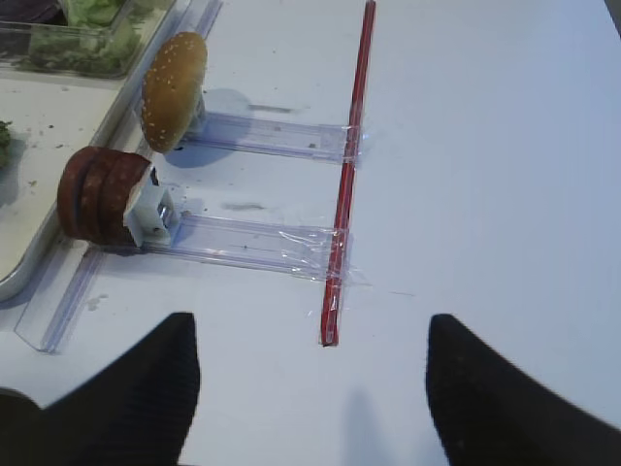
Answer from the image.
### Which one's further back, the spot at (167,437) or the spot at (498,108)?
the spot at (498,108)

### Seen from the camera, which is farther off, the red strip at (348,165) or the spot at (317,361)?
the red strip at (348,165)

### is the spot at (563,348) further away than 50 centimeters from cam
no

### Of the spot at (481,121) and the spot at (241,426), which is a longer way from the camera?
the spot at (481,121)

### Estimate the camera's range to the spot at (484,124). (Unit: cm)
42 centimeters

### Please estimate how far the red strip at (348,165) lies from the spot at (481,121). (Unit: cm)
13 centimeters

